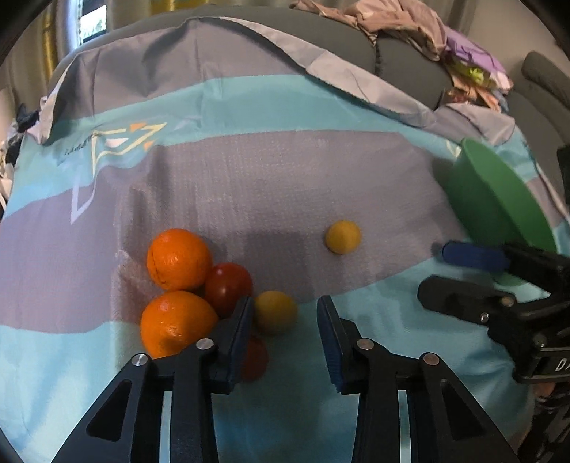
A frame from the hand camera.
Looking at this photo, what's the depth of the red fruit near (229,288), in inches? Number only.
4.7

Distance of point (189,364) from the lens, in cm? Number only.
6.1

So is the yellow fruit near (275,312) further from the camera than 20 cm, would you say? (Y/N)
N.

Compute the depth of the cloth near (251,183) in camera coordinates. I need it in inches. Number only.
7.5

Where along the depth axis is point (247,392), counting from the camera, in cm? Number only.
10.5

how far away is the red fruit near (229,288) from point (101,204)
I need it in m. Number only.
0.154

